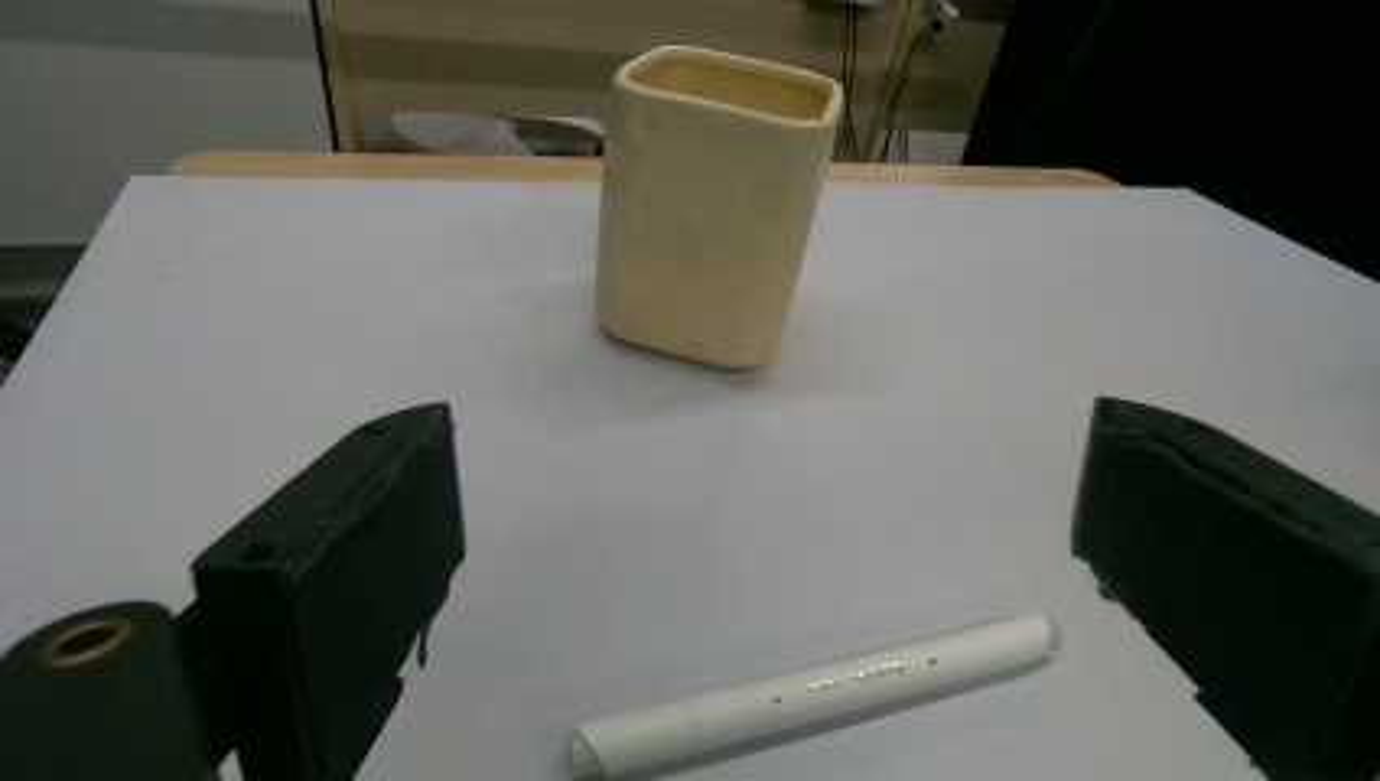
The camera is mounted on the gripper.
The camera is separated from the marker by 16.8 centimeters.
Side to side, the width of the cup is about 7.8 centimeters.
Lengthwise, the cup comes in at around 12.9 centimeters.
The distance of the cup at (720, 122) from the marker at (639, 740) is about 19.0 centimeters.
